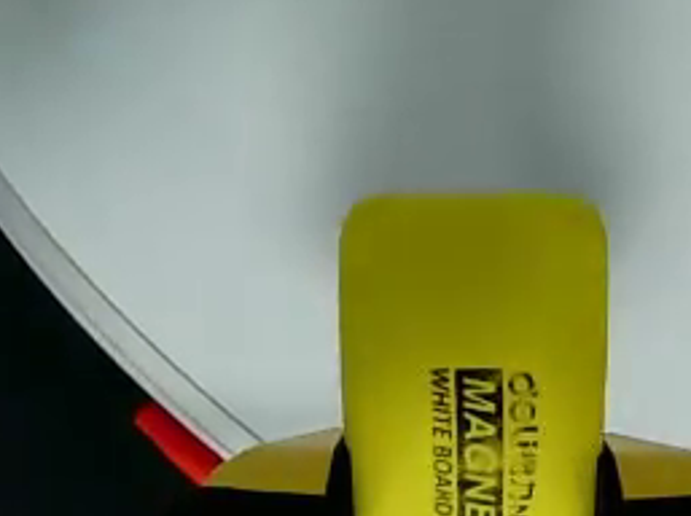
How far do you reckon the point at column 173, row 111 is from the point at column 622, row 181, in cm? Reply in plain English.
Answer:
The straight-line distance between the point at column 173, row 111 and the point at column 622, row 181 is 17.2 cm.
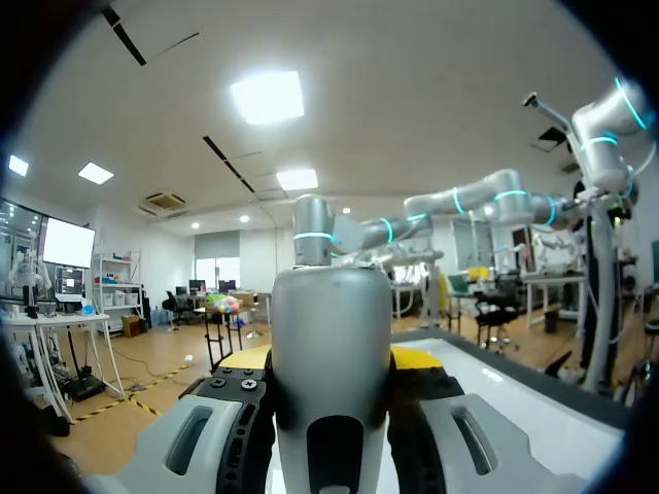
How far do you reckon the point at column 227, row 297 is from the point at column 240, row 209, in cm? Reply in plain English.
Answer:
The straight-line distance between the point at column 227, row 297 and the point at column 240, row 209 is 259.5 cm.
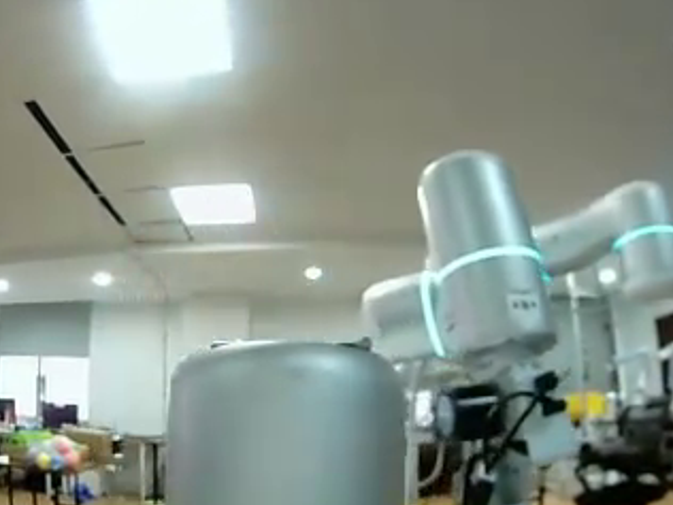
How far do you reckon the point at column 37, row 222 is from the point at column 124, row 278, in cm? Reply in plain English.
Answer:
The straight-line distance between the point at column 37, row 222 and the point at column 124, row 278 is 139.7 cm.
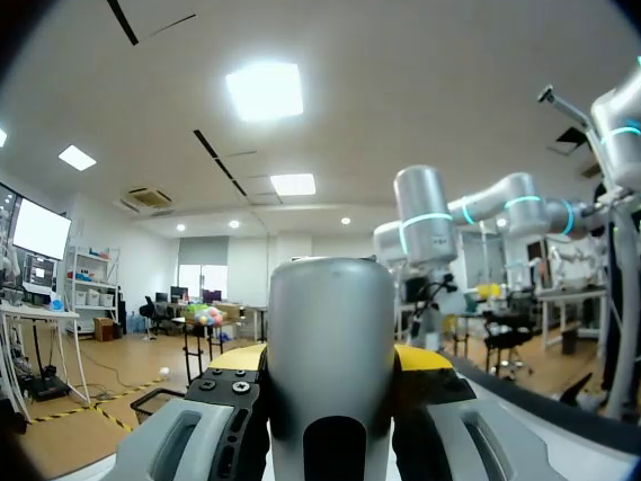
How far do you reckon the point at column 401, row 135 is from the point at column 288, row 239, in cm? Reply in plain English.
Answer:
The straight-line distance between the point at column 401, row 135 and the point at column 288, row 239 is 345.2 cm.
